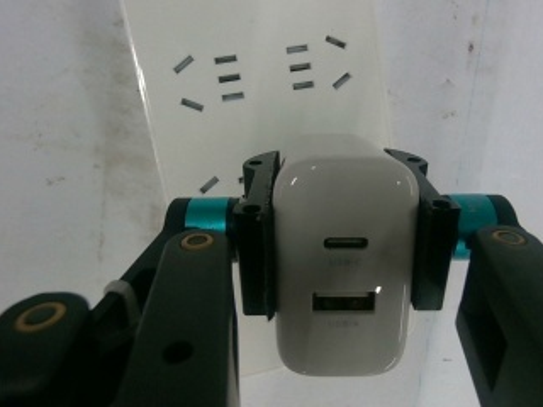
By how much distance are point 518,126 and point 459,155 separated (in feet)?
0.111

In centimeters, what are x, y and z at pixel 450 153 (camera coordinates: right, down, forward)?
(8.5, -2.4, 16.9)

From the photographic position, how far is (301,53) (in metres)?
0.130

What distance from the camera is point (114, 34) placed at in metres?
0.152

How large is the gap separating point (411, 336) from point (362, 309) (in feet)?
0.365

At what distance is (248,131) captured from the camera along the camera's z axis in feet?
0.434

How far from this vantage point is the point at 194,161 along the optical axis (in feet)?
0.434

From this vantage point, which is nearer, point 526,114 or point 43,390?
point 43,390

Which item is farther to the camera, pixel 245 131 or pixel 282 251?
pixel 245 131

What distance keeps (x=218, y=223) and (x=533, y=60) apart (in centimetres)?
17.6

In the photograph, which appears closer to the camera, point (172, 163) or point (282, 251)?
point (282, 251)

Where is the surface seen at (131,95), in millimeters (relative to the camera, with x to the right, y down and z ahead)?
(-57, -44, 156)

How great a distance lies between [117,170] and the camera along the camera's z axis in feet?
0.523

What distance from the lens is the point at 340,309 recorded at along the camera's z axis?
0.089 metres

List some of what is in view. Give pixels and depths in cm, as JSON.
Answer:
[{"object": "white USB charger", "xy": [341, 262], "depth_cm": 8.5}]

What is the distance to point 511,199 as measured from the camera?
175mm

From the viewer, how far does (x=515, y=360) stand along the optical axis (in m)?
0.054

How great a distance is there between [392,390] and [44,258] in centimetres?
17.4
